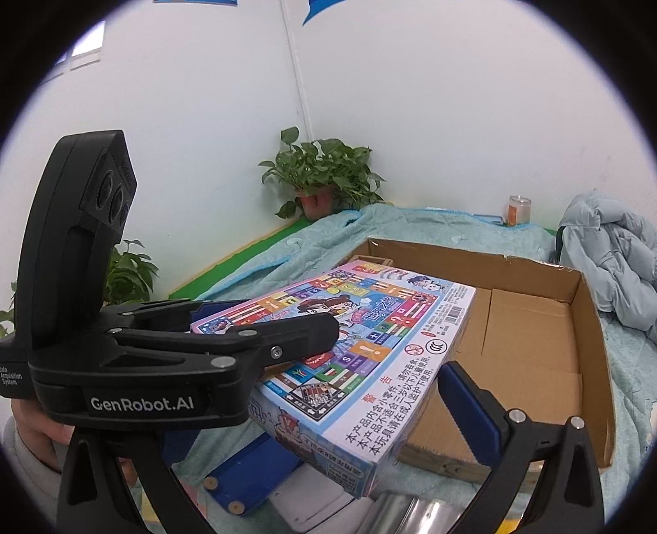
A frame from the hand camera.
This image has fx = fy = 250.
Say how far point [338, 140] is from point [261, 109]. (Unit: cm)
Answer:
About 34.5 cm.
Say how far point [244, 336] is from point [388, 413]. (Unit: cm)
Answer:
About 5.7 cm.
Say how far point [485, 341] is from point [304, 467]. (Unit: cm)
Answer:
About 30.0 cm.
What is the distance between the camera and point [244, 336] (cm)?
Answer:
Close to 7.8 cm.
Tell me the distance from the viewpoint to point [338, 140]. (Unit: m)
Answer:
That's 0.863 m.
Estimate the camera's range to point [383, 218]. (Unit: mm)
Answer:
I'd say 839 mm.
